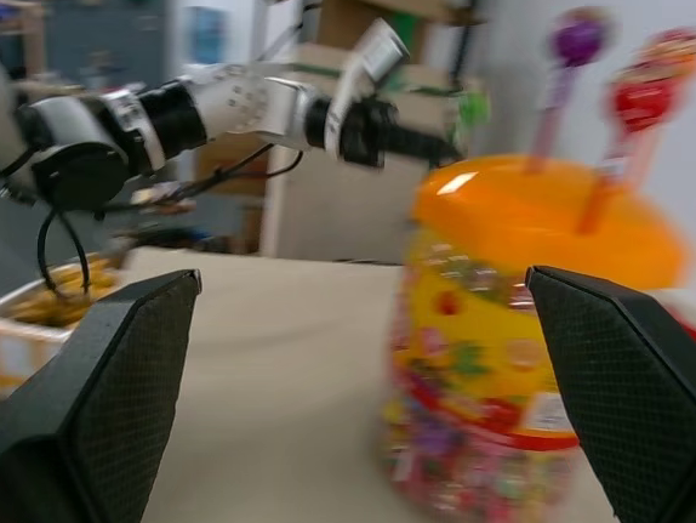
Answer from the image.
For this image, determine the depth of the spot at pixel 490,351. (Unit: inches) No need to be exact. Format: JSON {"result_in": 10}
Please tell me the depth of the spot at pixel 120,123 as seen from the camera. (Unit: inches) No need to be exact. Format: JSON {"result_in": 14}
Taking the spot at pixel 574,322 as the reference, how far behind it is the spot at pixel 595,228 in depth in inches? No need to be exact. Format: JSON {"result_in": 6}
